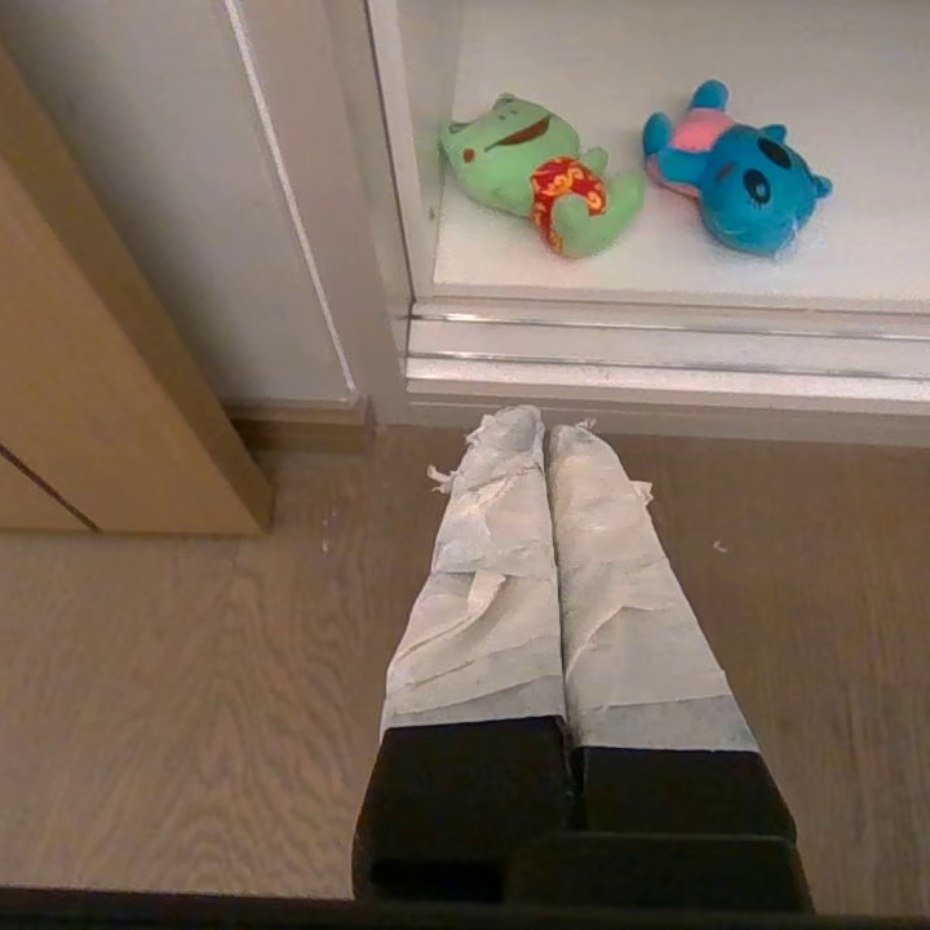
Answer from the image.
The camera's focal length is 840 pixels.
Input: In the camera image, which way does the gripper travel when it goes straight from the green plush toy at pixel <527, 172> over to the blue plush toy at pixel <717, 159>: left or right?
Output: Right
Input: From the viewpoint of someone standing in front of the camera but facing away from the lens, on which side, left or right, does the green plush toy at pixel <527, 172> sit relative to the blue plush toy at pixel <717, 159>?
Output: Left
